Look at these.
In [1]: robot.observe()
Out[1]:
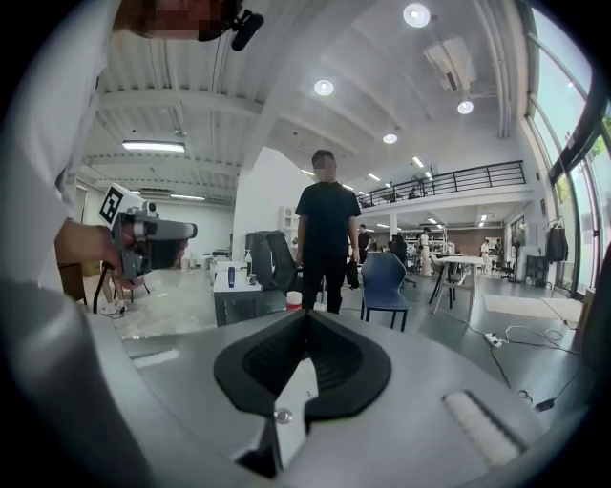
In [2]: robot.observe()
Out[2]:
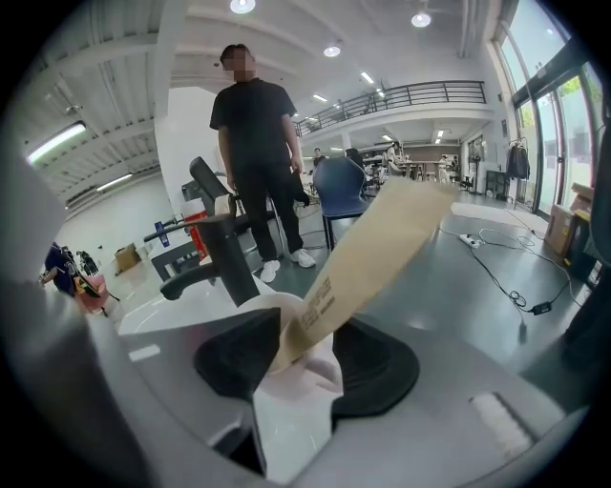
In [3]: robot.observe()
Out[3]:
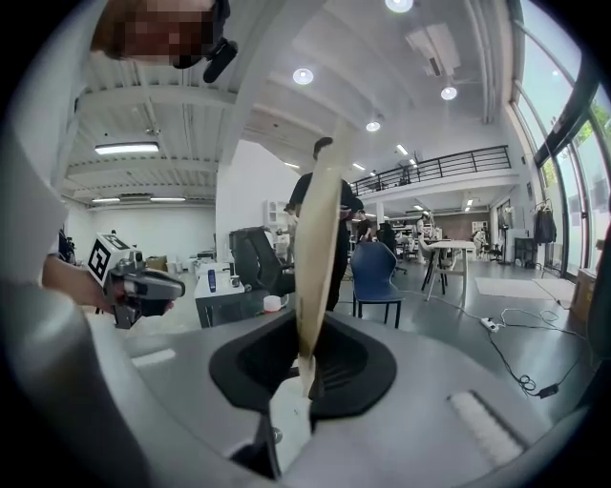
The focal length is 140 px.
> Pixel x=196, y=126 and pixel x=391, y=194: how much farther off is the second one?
13 feet
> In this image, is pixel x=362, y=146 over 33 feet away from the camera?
no
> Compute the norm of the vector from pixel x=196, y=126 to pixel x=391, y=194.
21 feet
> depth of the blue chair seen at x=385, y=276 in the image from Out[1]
4 feet
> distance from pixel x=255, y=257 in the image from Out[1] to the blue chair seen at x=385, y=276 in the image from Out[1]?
7 feet
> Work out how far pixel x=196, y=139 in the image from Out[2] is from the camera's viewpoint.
7 feet
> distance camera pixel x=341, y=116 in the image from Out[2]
16 feet
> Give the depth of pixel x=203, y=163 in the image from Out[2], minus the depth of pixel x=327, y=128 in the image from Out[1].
-15 feet
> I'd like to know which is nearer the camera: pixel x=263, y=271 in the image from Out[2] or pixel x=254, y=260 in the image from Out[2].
pixel x=263, y=271 in the image from Out[2]
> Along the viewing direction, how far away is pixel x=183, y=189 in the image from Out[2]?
6 feet
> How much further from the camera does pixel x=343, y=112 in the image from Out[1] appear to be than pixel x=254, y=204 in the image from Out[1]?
3 feet
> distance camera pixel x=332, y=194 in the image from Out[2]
4 feet
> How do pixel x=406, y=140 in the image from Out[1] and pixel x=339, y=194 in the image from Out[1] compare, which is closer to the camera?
pixel x=339, y=194 in the image from Out[1]
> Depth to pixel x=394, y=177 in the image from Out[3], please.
18 feet
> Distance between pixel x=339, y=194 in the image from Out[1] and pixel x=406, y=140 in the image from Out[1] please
23 feet
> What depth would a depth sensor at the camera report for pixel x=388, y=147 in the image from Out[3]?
20 feet
